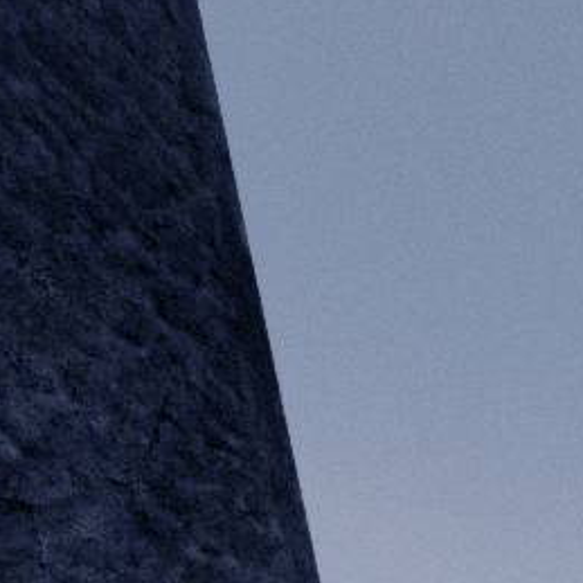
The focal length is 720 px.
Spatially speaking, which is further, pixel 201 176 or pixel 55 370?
pixel 201 176

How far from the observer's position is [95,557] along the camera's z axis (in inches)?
96.6

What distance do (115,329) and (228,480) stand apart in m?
0.78

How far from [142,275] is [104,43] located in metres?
0.91

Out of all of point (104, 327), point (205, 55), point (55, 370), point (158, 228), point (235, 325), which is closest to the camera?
point (55, 370)

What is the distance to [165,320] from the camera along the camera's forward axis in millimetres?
2959

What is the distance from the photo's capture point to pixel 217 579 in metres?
2.82

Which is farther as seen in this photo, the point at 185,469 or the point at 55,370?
the point at 185,469

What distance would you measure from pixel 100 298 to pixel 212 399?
630 mm

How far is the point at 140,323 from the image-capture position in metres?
2.86

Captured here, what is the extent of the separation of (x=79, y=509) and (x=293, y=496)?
3.89 ft

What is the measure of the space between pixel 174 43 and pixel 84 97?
0.63 meters

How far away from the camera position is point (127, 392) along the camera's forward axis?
273 cm

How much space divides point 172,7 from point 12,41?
0.89 meters

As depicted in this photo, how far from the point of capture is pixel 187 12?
3570 millimetres

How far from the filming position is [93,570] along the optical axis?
2.43m

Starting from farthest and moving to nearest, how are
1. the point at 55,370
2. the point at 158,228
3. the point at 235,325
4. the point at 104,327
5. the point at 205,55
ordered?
the point at 205,55 → the point at 235,325 → the point at 158,228 → the point at 104,327 → the point at 55,370

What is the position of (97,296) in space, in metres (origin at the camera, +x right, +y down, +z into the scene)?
(-0.69, 0.04, 2.75)

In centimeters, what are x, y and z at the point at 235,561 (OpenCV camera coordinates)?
(-23, 114, 291)

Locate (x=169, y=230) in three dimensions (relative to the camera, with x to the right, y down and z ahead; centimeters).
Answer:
(-48, -22, 310)

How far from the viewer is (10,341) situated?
8.01 feet

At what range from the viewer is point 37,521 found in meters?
2.34

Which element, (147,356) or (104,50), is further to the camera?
(104,50)
